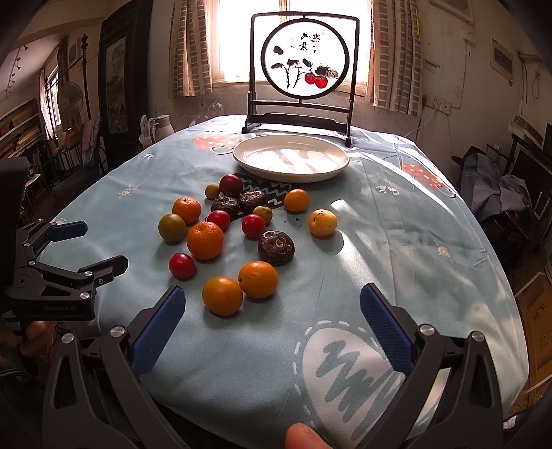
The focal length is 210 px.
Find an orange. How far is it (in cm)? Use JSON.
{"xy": [257, 278], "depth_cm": 19.4}
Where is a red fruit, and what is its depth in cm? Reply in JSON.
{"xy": [254, 225], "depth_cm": 26.8}
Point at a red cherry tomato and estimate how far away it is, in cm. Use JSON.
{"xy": [219, 217], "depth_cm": 27.9}
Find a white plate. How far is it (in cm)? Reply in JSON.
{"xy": [284, 158], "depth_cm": 47.8}
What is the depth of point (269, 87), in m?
1.144
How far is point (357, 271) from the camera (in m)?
0.228
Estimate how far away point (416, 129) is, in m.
0.989
